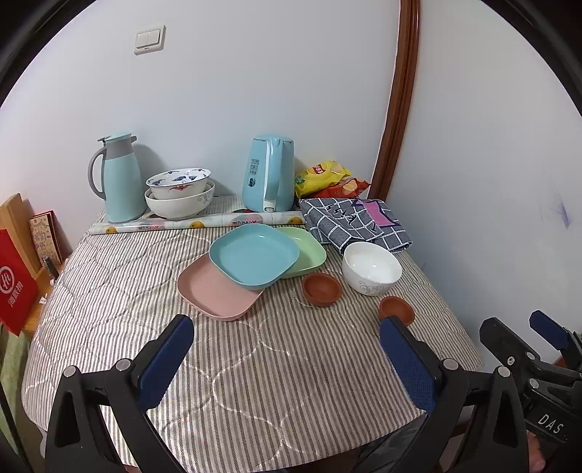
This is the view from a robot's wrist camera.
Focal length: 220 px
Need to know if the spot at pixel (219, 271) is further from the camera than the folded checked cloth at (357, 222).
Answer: No
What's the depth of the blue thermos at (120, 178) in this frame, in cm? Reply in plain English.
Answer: The distance between the lens and the blue thermos at (120, 178) is 43.4 cm.
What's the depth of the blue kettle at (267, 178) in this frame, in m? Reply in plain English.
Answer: Relative to the camera, the blue kettle at (267, 178) sits at a depth of 0.486 m.
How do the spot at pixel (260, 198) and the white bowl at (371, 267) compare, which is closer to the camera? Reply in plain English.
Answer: Of the spot at pixel (260, 198) and the white bowl at (371, 267), the one in front from the camera's view is the white bowl at (371, 267).
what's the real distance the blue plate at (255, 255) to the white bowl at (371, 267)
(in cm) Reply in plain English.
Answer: The actual distance between the blue plate at (255, 255) and the white bowl at (371, 267) is close to 24.1 cm.
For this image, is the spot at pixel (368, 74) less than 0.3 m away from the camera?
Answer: No
